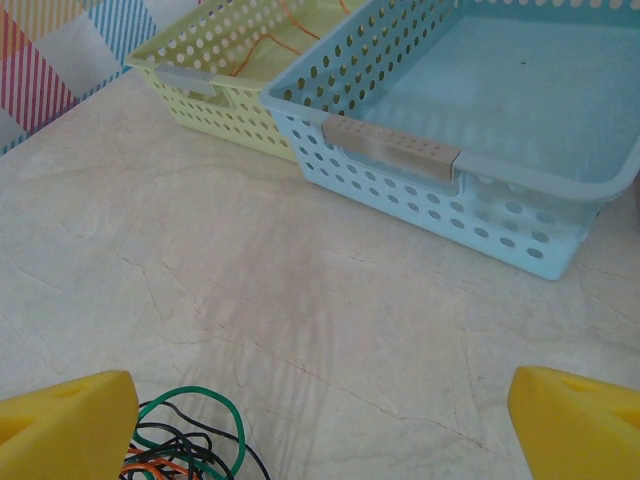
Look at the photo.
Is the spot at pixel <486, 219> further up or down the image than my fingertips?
Up

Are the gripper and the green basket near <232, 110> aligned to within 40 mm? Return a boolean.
False

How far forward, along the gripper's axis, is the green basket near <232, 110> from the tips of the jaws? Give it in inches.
Approximately 10.6 in

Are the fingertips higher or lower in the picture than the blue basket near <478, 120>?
Lower

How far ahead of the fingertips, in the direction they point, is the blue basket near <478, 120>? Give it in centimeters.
Approximately 25.2 cm

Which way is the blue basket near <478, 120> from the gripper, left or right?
Right

